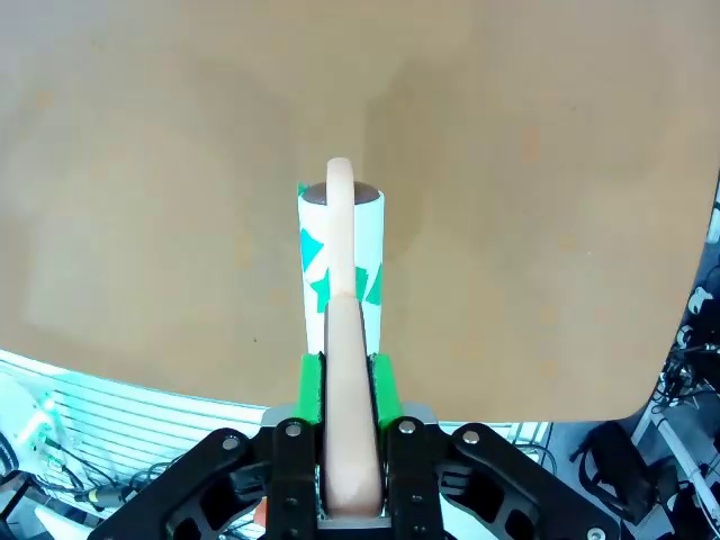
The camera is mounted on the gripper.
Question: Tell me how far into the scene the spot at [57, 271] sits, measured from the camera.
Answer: About 370mm from the camera.

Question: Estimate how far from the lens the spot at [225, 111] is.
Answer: Roughly 306mm.

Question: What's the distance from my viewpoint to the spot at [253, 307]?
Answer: I'd estimate 371mm.

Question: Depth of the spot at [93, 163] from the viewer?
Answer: 324mm.

